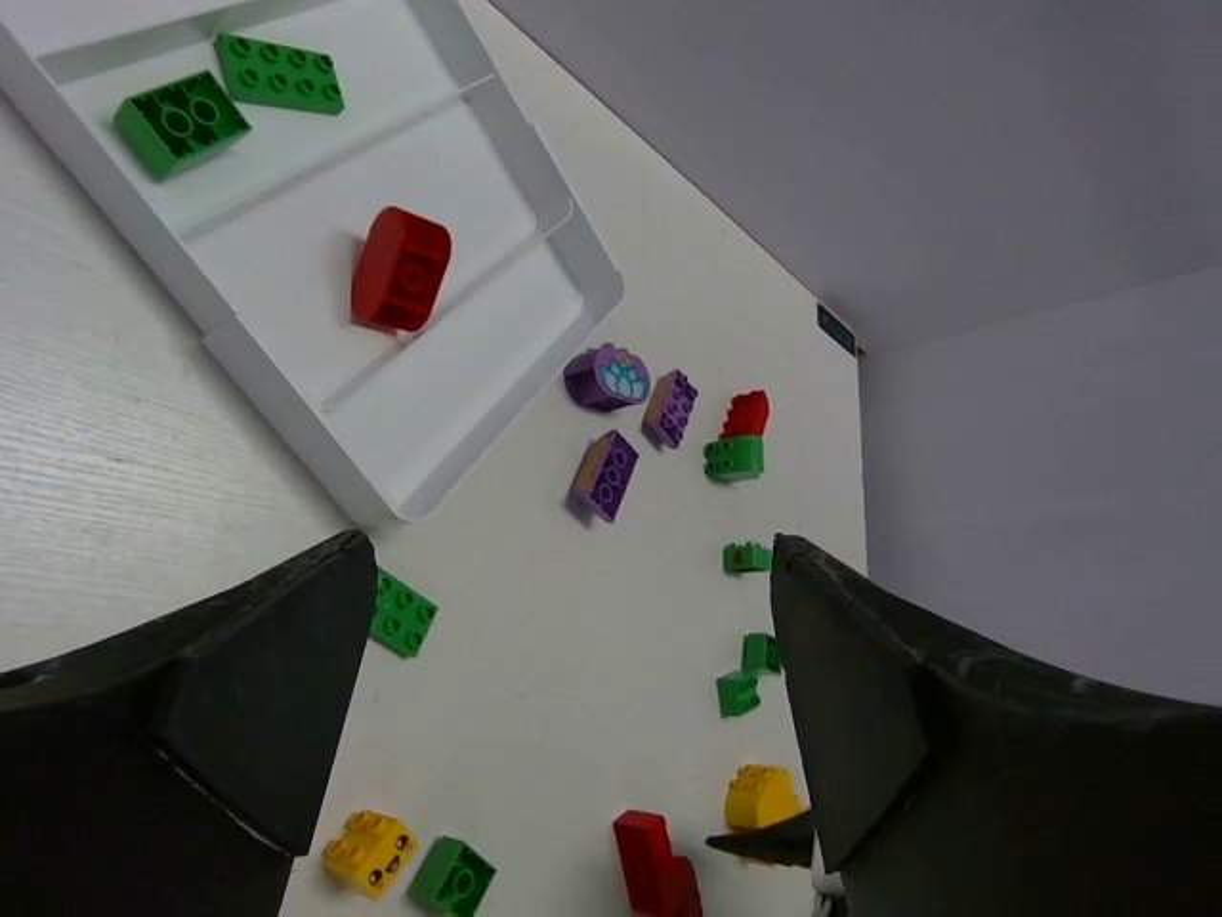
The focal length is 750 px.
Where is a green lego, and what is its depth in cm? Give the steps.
Location: (176, 125)
Edge pixels: (156, 88), (204, 159)
Size in the image = √((204 − 156)² + (159 − 88)²) = 86 px
Actual size ≈ 3.8 cm
Distance = focal length × actual size / size in the image = 750 × 3.8 / 86 = 33.1 cm
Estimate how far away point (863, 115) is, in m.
0.641
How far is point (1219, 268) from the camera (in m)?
0.796
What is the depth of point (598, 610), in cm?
54.1
